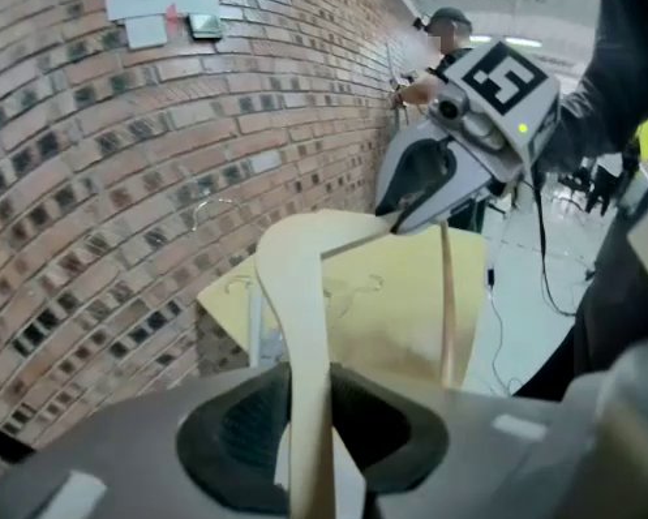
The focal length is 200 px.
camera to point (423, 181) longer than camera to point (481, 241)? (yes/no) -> No.
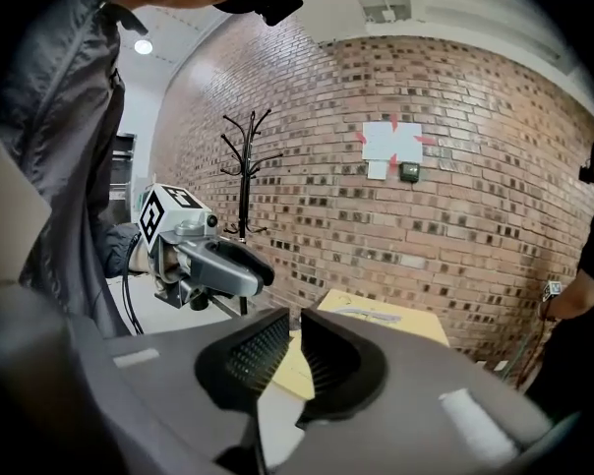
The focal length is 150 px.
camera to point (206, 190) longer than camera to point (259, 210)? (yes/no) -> Yes.
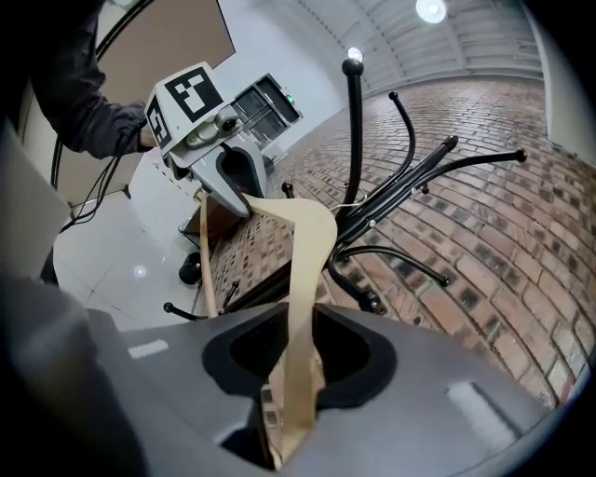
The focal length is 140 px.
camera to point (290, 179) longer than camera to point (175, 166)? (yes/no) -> Yes.
